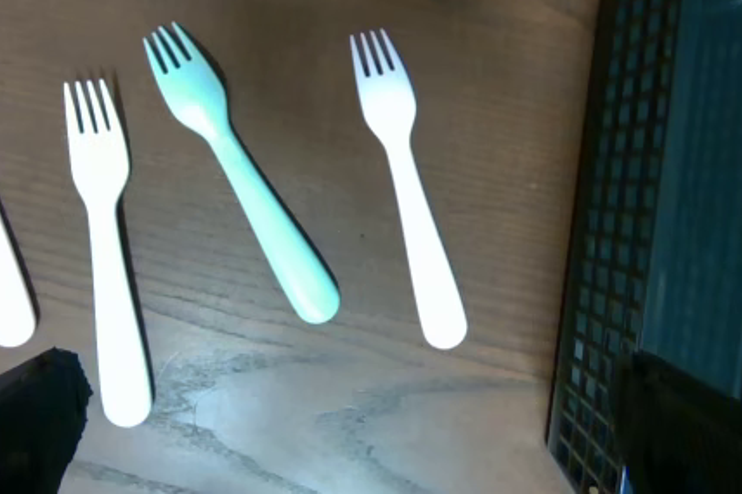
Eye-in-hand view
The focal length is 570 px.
Would the white fork at pixel 97,155 sit on the left once the photo is rotated through 180 degrees?
=> no
Suppose the picture is drawn on a screen starting at its top row. Which shows up first, the white fork at pixel 97,155 or the teal fork at pixel 186,77?
=> the teal fork
